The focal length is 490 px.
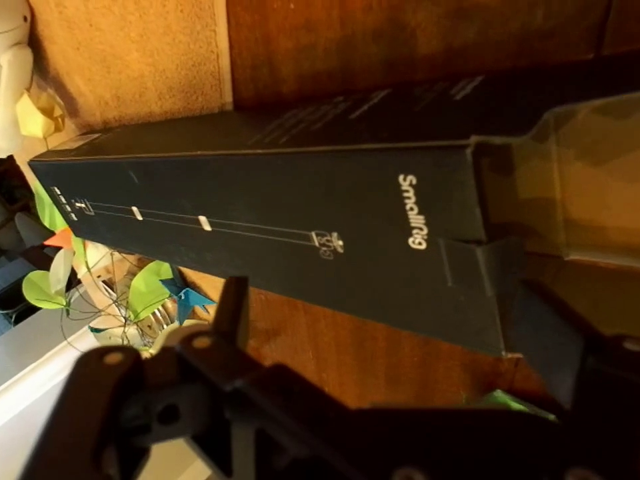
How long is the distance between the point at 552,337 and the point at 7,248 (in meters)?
3.872

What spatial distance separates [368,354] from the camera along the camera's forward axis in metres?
0.383

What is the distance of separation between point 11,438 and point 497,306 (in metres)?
1.814

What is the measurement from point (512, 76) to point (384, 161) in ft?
0.208

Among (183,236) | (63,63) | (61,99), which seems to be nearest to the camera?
(183,236)

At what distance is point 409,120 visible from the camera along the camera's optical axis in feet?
0.594

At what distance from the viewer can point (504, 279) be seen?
17.1 centimetres

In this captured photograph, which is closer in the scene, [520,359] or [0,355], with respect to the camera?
[520,359]

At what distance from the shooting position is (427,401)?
1.194 feet

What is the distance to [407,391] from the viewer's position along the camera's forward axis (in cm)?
37.4

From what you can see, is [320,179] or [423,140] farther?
[320,179]

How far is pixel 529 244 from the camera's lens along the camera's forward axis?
232 mm

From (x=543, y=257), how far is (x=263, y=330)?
31.5 centimetres

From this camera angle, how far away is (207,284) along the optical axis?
19.46 inches

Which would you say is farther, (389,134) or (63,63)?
(63,63)

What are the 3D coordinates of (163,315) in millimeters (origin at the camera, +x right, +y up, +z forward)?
(-176, -84, 537)

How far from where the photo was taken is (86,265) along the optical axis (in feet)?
1.833

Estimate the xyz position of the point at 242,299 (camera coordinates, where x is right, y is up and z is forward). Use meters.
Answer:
(-0.022, -0.017, 0.137)

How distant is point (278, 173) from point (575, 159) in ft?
0.386

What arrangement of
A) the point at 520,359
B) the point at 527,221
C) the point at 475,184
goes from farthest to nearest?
the point at 520,359 → the point at 527,221 → the point at 475,184

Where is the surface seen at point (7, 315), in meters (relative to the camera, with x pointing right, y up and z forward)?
(-2.298, -0.558, 3.447)

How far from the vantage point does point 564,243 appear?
0.221 metres

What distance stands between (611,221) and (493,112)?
0.082m
